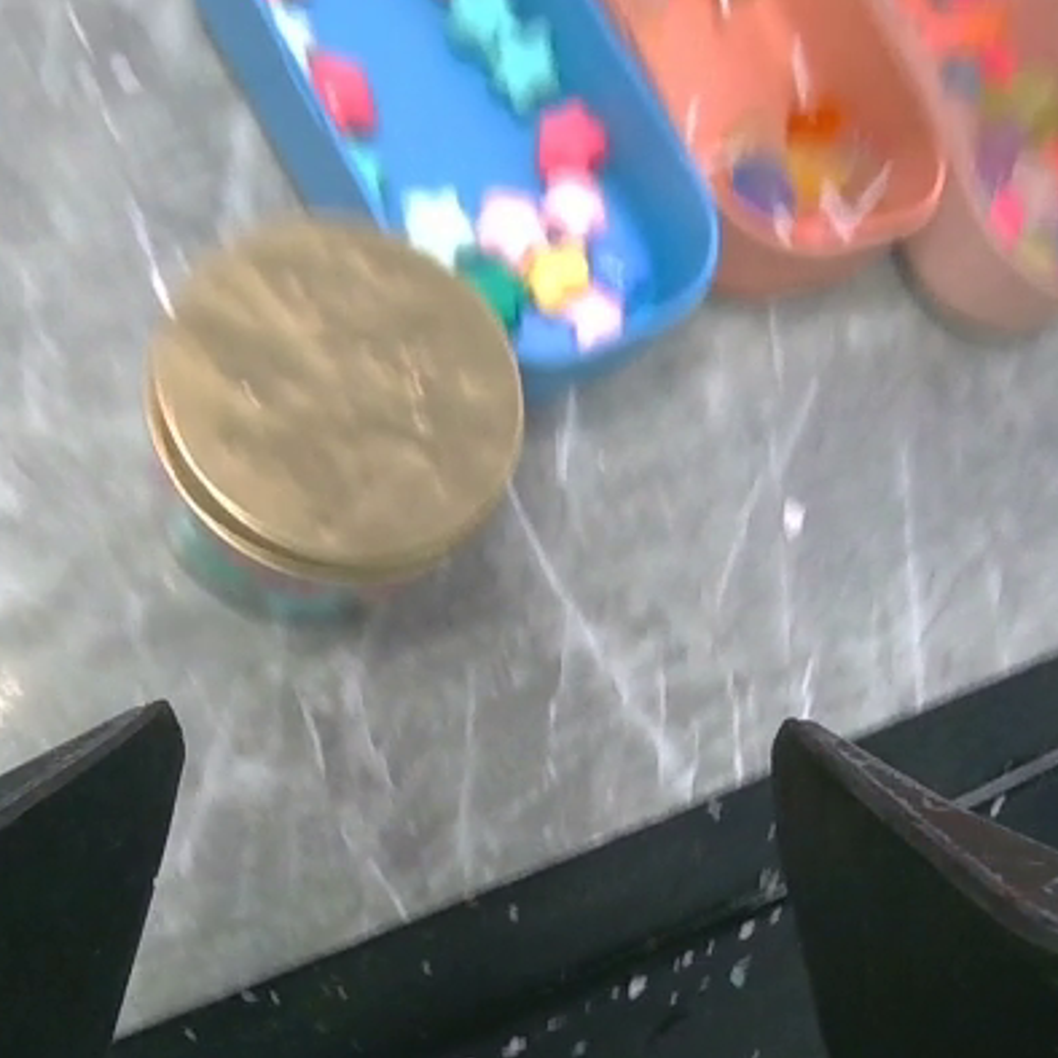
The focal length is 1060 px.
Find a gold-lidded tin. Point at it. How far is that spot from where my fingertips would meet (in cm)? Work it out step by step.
Where the fingertips would meet: pixel (472, 741), depth ≈ 14.9 cm
Gold-lidded tin: pixel (337, 396), depth ≈ 23.1 cm
Ahead = object depth − fingertip depth = 23.1 − 14.9 = 8.2 cm
Right of the fingertips ≈ -3.3 cm
Down from the fingertips ≈ -6.6 cm
Distance = √(ahead² + right² + down²) = √(8.2² + (-3.3)² + (-6.6)²) = 11.0 cm
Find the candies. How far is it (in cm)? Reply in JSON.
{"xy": [524, 221], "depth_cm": 31.7}
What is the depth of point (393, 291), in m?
0.242
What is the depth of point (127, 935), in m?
0.132
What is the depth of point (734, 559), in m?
0.334
